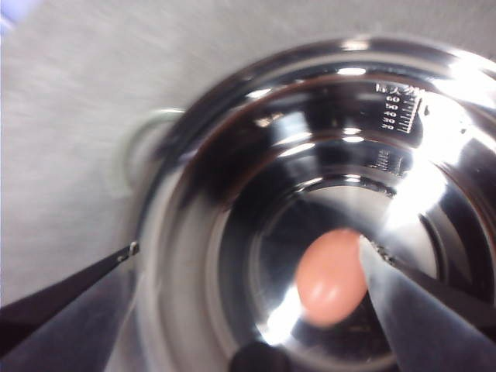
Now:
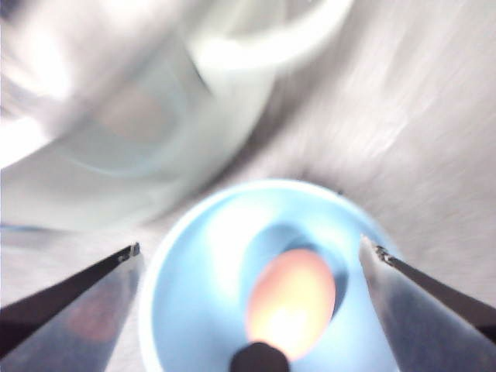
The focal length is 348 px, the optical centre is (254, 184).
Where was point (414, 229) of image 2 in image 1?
out of view
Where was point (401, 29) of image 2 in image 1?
out of view
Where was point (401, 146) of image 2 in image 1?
out of view
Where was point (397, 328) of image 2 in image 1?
on the gripper
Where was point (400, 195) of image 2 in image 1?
out of view
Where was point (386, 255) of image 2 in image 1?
on the gripper
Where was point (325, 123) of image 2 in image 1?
out of view
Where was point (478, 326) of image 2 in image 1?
on the gripper
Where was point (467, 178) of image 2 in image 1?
out of view
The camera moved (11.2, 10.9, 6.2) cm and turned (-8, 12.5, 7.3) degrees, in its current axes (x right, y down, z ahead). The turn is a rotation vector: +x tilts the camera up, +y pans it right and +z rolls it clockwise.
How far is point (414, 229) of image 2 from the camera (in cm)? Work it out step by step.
In image 1: out of view, so can't triangulate
Depth ≈ 20.6 cm
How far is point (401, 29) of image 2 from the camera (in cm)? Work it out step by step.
In image 1: out of view, so can't triangulate
Depth ≈ 22.1 cm
